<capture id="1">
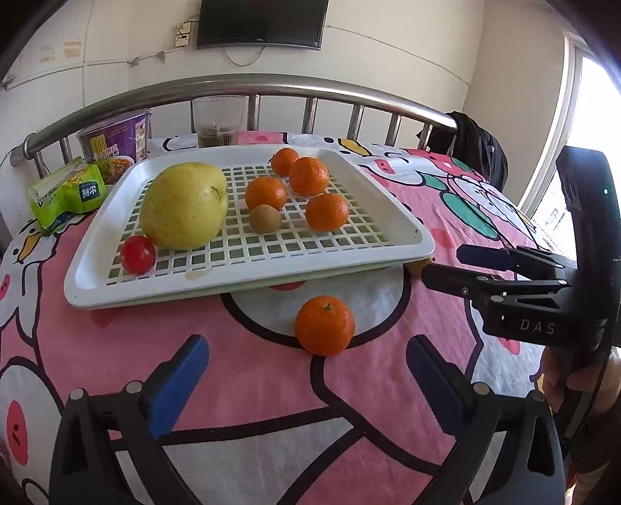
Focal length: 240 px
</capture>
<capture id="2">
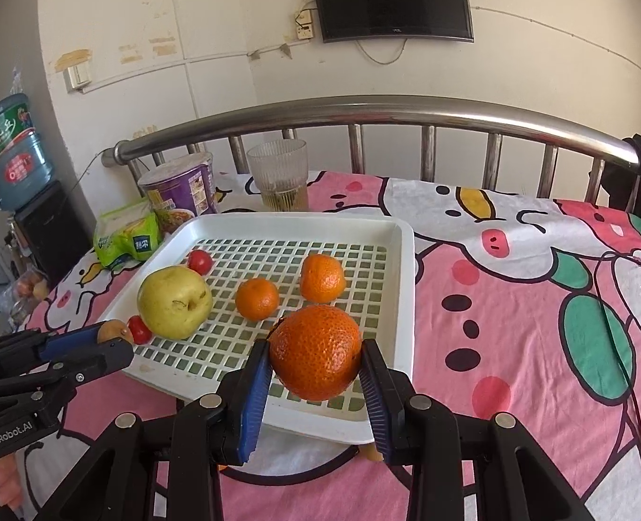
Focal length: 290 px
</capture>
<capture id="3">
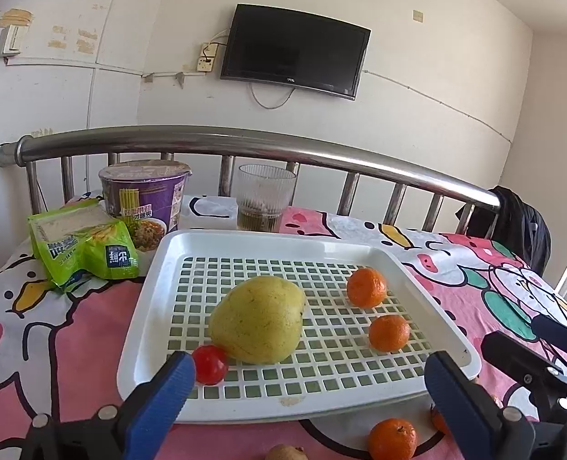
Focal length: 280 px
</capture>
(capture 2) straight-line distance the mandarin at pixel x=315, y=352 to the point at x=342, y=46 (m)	1.613
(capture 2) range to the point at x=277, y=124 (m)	0.551
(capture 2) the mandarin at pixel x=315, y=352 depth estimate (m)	0.100
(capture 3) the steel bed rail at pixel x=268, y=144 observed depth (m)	0.575
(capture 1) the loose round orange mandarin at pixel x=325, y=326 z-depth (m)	0.133
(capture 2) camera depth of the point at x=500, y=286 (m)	0.274
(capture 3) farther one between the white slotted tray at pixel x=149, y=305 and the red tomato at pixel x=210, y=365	white slotted tray
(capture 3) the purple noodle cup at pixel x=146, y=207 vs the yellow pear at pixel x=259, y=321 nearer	yellow pear
